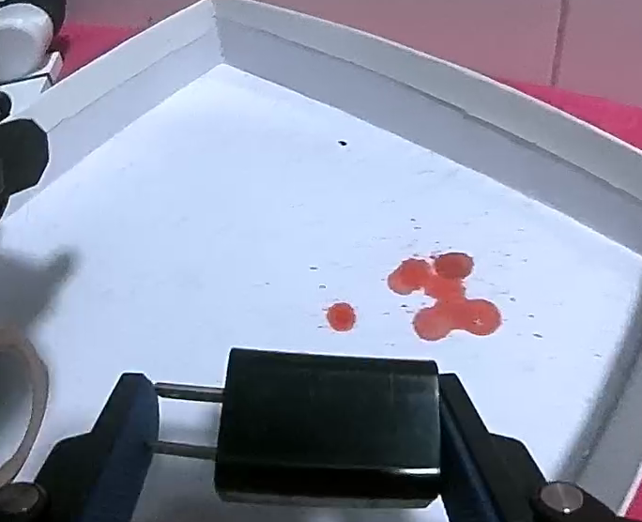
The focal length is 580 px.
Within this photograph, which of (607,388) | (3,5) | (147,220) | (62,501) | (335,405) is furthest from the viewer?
(3,5)

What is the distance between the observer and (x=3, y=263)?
0.703ft

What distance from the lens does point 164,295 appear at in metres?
0.200

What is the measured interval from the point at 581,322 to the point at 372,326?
0.072 m

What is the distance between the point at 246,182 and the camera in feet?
0.765

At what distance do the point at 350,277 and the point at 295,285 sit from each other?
1.9cm

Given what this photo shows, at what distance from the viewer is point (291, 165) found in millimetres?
238

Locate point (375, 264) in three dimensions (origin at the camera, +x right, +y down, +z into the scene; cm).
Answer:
(1.9, 0.1, 20.3)

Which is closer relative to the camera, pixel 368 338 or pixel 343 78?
pixel 368 338

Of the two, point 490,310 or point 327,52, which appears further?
point 327,52

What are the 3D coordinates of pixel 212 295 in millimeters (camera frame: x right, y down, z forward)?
(-38, 12, 199)

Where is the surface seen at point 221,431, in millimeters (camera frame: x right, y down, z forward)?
(-18, 31, 101)

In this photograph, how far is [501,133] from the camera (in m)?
0.212

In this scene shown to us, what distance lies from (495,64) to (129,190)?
0.618ft

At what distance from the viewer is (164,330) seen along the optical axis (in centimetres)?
19.1

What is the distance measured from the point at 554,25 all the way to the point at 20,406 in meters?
0.273

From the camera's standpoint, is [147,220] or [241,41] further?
[241,41]

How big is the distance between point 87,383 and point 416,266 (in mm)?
120

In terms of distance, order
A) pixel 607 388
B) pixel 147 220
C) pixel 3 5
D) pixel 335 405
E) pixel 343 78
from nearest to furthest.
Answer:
pixel 335 405, pixel 607 388, pixel 147 220, pixel 343 78, pixel 3 5

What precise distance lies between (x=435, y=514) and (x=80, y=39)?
0.331 metres

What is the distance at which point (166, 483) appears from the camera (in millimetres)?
158

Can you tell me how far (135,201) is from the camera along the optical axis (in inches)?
9.08

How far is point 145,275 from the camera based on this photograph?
206 mm
